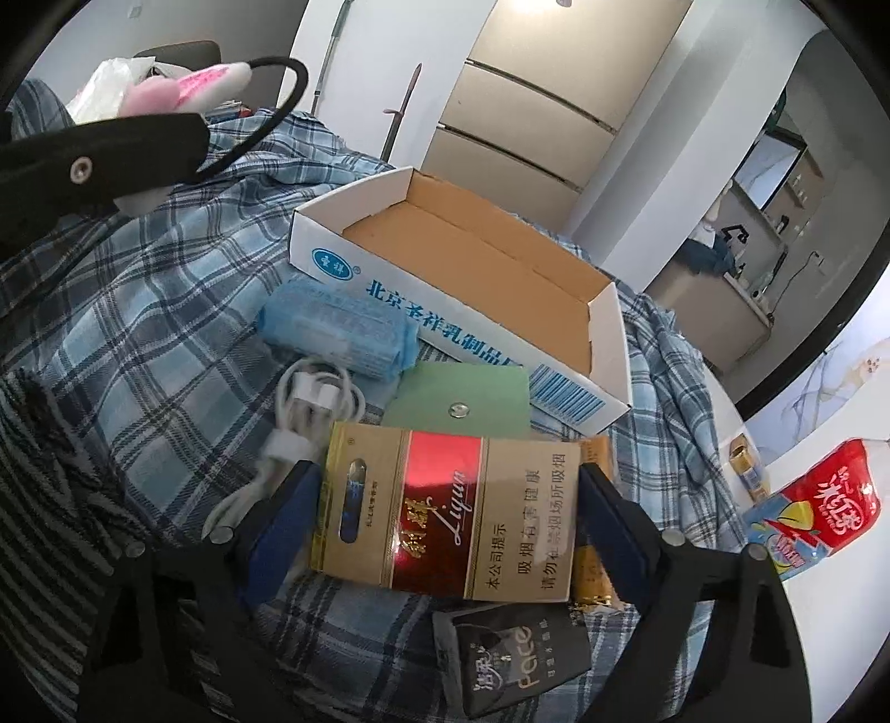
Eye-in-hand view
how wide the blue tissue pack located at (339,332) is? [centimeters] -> The blue tissue pack located at (339,332) is roughly 3.5 centimeters across.
